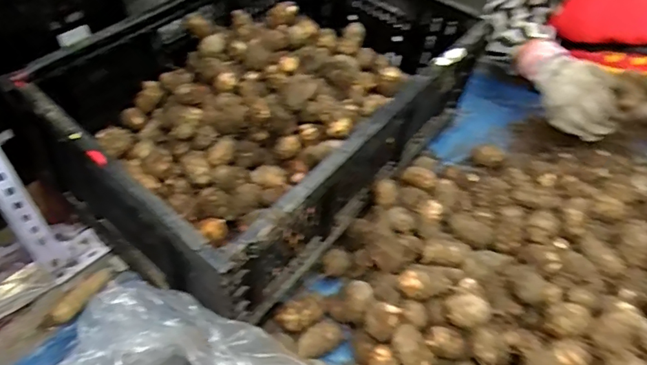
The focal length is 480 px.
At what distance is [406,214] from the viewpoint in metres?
0.706

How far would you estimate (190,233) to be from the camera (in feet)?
1.516

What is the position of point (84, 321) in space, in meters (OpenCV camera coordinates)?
(-0.284, 0.165, 0.554)

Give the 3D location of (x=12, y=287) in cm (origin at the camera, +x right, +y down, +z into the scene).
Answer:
(-44.9, 15.1, 66.3)

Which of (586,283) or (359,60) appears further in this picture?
(359,60)

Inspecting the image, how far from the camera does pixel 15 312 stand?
638mm

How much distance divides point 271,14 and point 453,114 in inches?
15.38

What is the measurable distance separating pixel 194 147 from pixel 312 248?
223 millimetres

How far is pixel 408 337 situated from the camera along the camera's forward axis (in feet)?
1.879

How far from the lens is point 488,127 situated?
3.042ft

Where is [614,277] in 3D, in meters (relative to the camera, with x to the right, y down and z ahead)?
(0.363, 0.118, 0.642)

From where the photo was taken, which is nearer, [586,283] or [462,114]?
[586,283]

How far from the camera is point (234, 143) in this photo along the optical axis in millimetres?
701

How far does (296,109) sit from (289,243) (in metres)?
0.215

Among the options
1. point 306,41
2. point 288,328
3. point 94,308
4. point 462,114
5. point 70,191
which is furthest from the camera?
point 462,114

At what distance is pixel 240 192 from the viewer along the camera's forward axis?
0.651m

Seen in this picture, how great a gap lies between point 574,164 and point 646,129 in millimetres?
229

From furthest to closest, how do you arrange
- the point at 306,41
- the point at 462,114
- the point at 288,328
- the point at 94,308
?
the point at 462,114 → the point at 306,41 → the point at 288,328 → the point at 94,308

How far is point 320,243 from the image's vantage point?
0.679 meters

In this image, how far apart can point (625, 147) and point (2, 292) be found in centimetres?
100.4

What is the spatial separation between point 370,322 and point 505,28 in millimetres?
601

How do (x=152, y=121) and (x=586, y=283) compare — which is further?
(x=152, y=121)

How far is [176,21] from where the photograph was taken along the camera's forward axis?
74.5 centimetres
